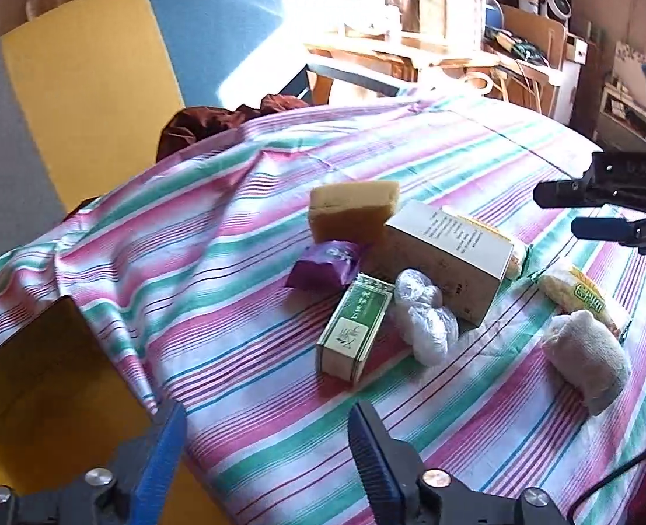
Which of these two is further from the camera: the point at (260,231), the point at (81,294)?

The point at (260,231).

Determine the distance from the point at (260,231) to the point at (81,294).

17.9 centimeters.

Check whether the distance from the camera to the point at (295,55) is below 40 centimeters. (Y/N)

N.

